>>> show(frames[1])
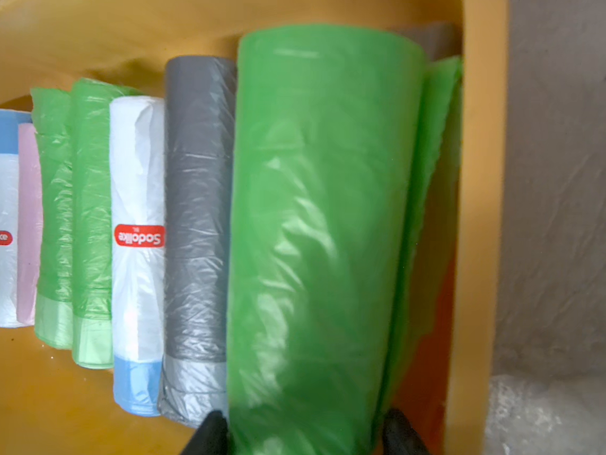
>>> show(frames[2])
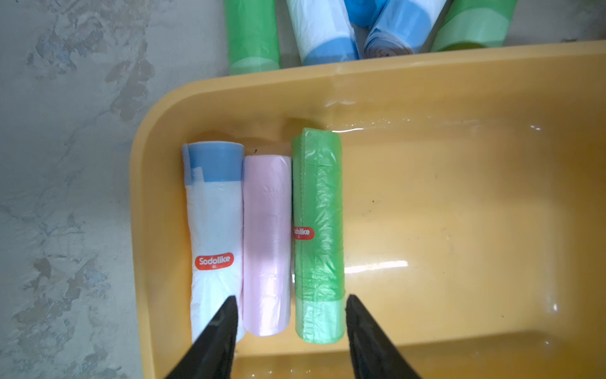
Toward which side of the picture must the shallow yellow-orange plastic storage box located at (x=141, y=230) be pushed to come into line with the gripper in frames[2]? right
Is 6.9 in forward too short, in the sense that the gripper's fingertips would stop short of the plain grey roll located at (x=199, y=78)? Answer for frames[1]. nope
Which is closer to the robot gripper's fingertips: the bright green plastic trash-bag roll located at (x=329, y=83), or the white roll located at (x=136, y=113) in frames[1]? the bright green plastic trash-bag roll
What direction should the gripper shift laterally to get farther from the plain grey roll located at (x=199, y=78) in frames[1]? right
